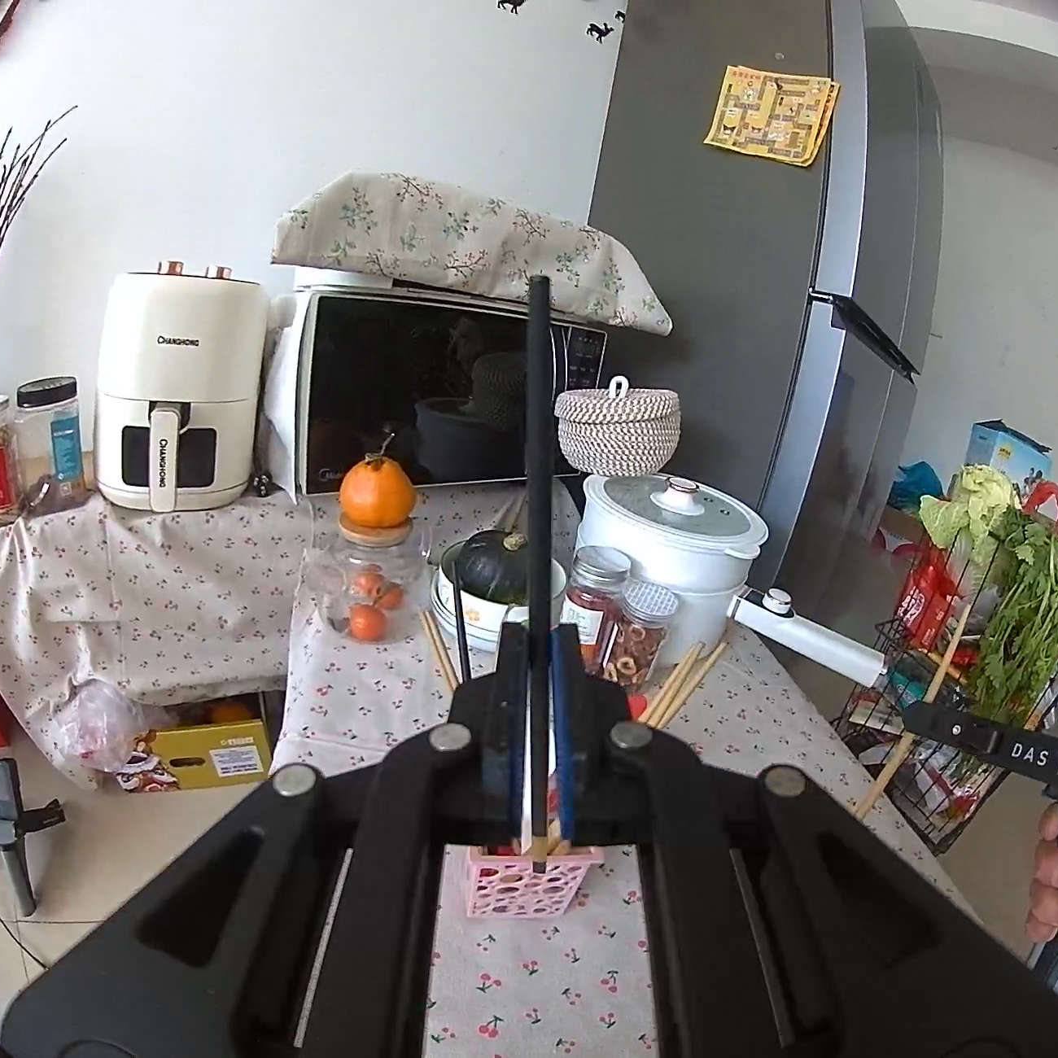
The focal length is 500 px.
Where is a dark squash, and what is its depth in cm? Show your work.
Position in the image: (494, 556)
Endpoints: (490, 601), (492, 530)
Apparent size = √((492 − 490)² + (601 − 530)²) = 71 px
Physical size ≈ 8.3 cm
Distance from the camera = focal length × physical size / apparent size = 500 × 8.3 / 71 = 58.5 cm
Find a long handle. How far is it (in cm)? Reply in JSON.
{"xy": [163, 420], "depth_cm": 41.2}
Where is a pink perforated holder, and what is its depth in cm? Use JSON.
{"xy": [503, 887], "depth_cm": 24.0}
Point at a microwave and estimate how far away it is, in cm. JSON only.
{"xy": [413, 373], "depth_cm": 58.1}
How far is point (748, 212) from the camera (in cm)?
67.6
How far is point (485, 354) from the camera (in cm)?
63.2
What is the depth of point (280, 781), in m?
0.060
